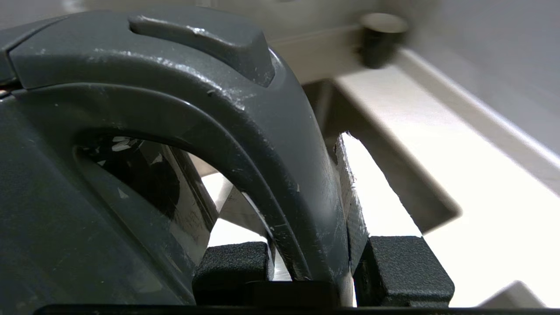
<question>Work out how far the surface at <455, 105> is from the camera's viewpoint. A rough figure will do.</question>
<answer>57 cm</answer>
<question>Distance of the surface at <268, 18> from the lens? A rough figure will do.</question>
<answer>59 cm</answer>
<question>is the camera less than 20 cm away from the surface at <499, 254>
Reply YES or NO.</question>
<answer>NO</answer>
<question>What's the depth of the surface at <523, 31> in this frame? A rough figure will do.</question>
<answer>44 cm</answer>
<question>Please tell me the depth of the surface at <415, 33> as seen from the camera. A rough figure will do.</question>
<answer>61 cm</answer>
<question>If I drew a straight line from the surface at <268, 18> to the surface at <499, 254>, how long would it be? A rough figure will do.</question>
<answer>57 cm</answer>
